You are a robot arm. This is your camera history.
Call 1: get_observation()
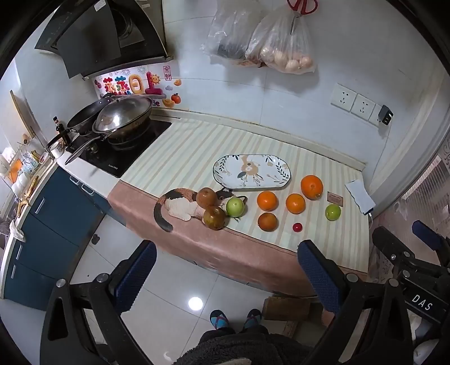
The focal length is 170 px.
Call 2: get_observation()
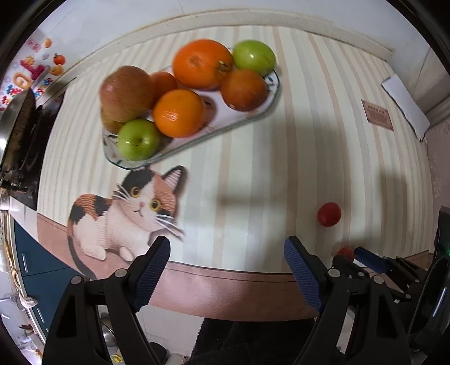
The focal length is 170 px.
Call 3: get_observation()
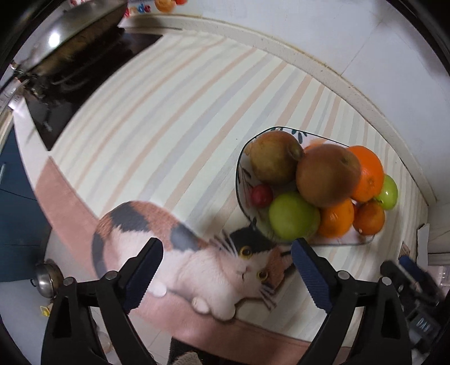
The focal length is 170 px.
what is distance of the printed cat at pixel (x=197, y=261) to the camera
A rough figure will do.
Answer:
Approximately 202mm.
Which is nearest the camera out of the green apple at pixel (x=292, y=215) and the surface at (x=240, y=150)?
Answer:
I'd say the green apple at pixel (x=292, y=215).
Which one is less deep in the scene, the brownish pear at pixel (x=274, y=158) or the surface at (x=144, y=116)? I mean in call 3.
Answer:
Going with the brownish pear at pixel (x=274, y=158).
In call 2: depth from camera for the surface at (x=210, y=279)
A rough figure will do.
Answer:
I'd say 194mm.
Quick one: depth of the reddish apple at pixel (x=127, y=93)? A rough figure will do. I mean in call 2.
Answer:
134mm.
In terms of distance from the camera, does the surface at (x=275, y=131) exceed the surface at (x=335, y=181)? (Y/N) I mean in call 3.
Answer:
Y
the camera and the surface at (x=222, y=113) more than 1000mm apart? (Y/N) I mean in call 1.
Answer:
N
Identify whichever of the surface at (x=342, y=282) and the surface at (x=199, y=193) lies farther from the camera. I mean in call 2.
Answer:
It would be the surface at (x=199, y=193).
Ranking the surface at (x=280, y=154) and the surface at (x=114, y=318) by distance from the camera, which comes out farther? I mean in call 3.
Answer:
The more distant is the surface at (x=280, y=154).
